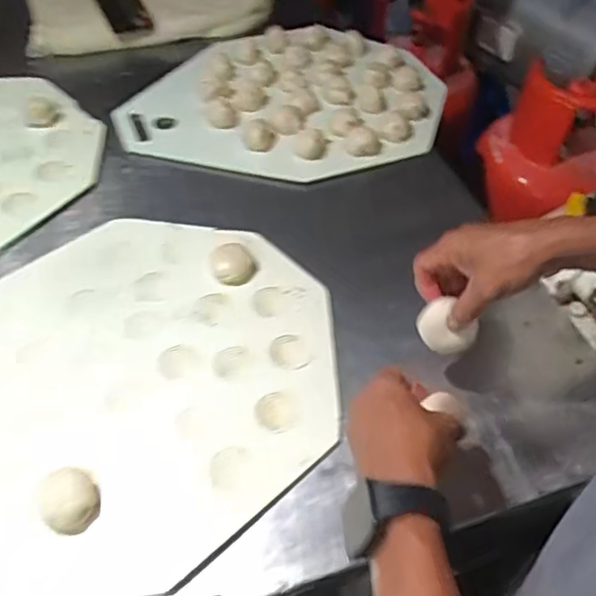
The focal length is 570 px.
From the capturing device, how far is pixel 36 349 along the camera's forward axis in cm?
57.8

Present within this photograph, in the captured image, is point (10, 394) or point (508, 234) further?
point (10, 394)

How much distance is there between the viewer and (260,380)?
57.2cm

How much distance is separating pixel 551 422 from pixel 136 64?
804 millimetres

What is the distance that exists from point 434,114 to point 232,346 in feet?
1.665

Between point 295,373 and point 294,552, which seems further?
point 295,373

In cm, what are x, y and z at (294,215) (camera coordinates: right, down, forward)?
(-0.5, -10.6, 73.5)

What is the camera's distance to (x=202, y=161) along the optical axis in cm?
77.9

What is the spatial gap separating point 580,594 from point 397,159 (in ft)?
2.054

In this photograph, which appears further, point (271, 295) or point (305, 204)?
point (305, 204)

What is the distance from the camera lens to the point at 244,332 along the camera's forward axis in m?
0.604

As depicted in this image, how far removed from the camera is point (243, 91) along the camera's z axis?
860 millimetres

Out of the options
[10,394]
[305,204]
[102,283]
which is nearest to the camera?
[10,394]

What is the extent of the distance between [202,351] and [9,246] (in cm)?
27.8

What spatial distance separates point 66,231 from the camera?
27.37 inches

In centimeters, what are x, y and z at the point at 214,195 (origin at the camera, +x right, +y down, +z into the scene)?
(-11.1, -13.5, 75.0)

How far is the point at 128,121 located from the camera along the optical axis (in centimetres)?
82.2

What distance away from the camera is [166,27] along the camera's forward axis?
883 millimetres

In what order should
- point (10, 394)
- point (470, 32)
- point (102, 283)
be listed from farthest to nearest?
1. point (470, 32)
2. point (102, 283)
3. point (10, 394)

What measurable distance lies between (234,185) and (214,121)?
0.385ft

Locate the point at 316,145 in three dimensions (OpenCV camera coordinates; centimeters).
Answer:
(2.5, -21.3, 79.2)

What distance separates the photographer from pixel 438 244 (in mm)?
508

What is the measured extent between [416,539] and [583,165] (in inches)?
37.88
